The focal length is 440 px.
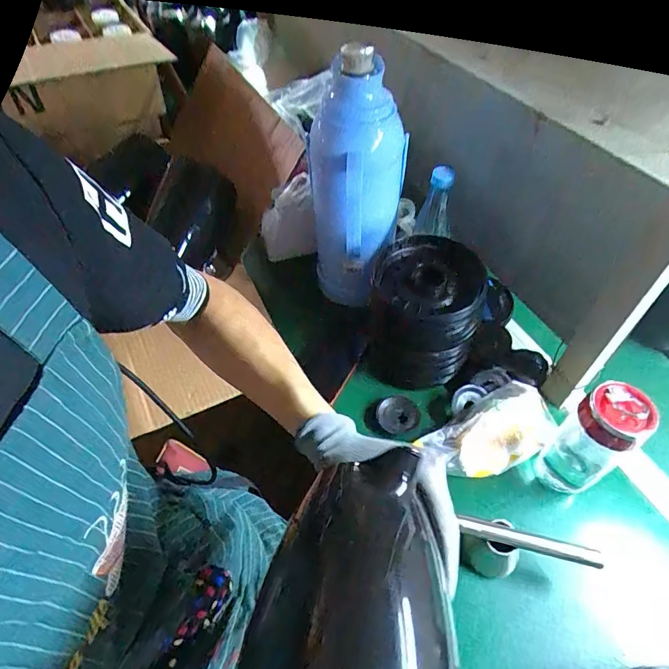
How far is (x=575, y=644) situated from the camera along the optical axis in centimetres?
48.4

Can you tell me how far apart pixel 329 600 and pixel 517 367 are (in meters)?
0.489

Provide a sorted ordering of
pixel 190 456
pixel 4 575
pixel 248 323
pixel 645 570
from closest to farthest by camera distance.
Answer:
pixel 4 575, pixel 248 323, pixel 645 570, pixel 190 456

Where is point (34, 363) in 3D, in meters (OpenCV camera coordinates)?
(-0.152, 0.015, 0.225)

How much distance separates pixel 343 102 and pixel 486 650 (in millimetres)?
657

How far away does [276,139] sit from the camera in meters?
0.682

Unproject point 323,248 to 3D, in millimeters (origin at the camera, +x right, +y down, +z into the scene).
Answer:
(-18, -138, 711)

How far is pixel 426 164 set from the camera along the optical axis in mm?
671

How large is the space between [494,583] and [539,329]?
1.266ft

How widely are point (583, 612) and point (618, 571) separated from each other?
0.068 meters

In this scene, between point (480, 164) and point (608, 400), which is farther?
point (480, 164)

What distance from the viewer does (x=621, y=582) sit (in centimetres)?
51.8

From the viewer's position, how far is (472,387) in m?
0.637

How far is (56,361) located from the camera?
239 millimetres

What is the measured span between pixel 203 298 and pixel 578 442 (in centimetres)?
46.7

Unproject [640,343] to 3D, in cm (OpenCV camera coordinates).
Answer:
(49.7, 1.4, 72.2)

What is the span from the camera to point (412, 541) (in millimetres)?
293

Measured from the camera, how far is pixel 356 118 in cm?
53.3

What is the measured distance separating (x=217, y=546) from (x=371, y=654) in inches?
8.19

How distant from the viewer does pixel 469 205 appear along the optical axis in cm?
78.3

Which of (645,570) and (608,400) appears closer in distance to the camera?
(608,400)

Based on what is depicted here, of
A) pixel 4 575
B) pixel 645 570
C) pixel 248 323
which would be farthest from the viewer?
pixel 645 570
